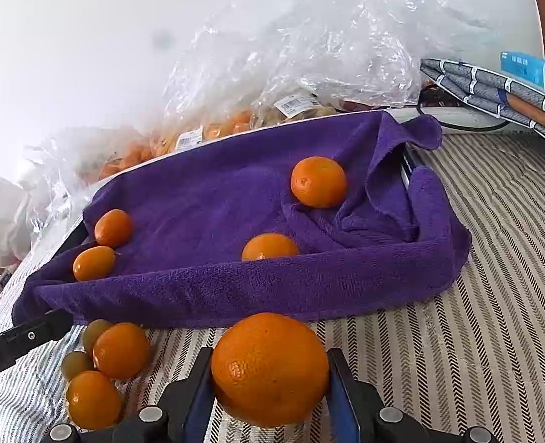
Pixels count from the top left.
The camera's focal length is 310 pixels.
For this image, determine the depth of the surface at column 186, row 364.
Maybe 15 cm.
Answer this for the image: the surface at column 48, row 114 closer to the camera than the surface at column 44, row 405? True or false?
false
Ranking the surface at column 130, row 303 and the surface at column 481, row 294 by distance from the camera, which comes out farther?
The surface at column 130, row 303 is farther.
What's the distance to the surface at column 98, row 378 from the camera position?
About 13 cm.
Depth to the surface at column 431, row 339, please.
I'd estimate 12 cm.
